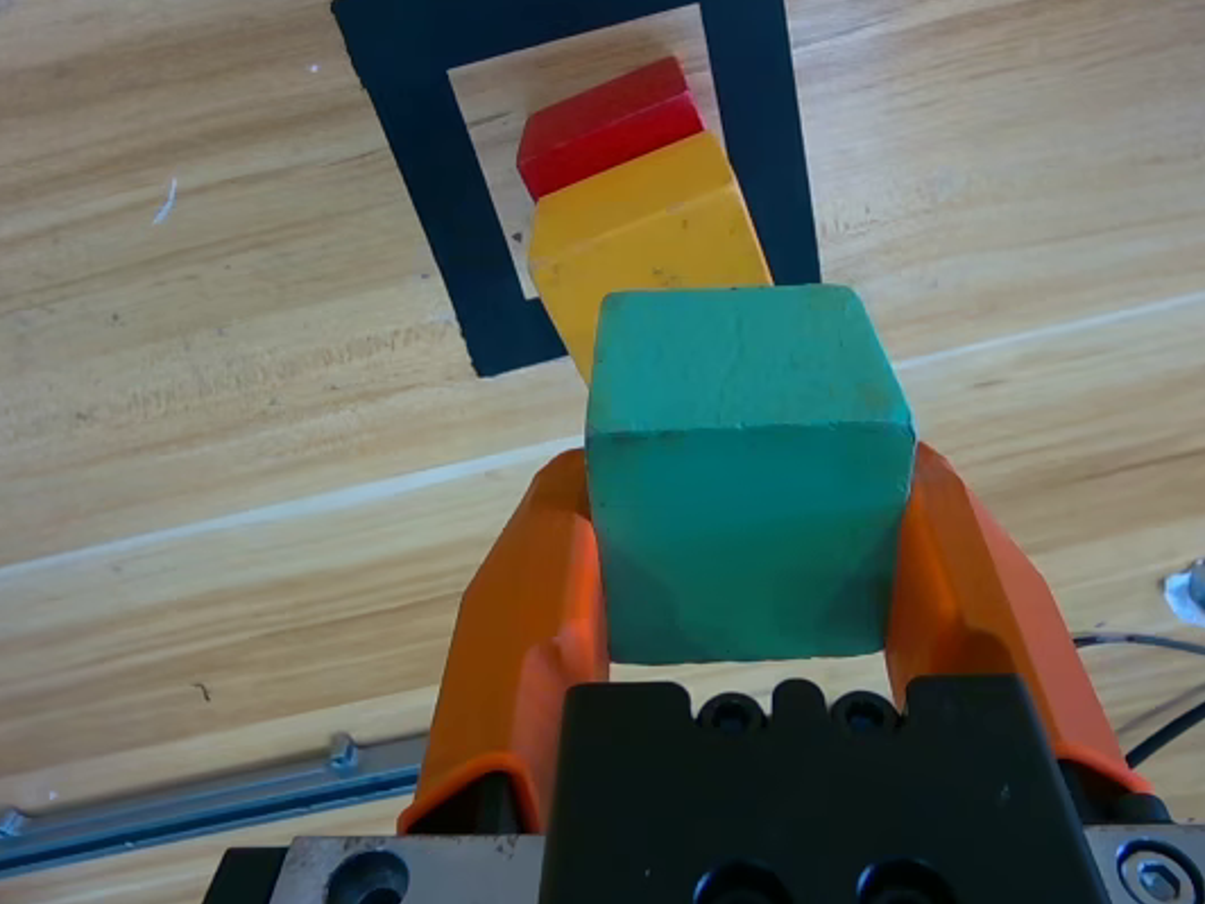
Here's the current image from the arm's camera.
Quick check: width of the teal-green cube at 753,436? 3.9 centimetres
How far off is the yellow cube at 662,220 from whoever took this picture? 15.5 centimetres
